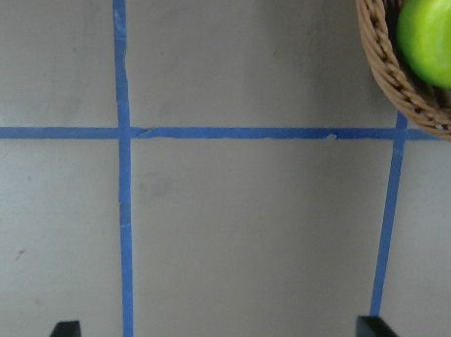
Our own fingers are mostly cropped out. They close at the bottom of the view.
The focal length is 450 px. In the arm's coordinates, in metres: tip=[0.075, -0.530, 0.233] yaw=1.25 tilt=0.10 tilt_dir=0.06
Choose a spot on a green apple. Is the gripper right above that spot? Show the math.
Green apple: at (444, 20)
Spot straight below the gripper: (186, 179)
Offset right in the picture ≈ 0.169 m
Offset up in the picture ≈ 0.120 m
Picture right, in the arm's axes = (cos(yaw), sin(yaw)) = (cos(1.25), sin(1.25)) = (0.315, 0.949)
Picture up, in the arm's axes = (-sin(yaw), cos(yaw)) = (-0.949, 0.315)
Move = offset right × picture right + offset up × picture up = 0.169 × (0.315, 0.949) + 0.120 × (-0.949, 0.315) = (-0.061, 0.198) m
Target = tip + move = (0.075, -0.530) + (-0.061, 0.198) = (0.014, -0.332) m
Distance to move = √((-0.061)² + 0.198²) = 0.207 m
Lined up (within 0.02 m)? 0.207 ≥ 0.02, so no
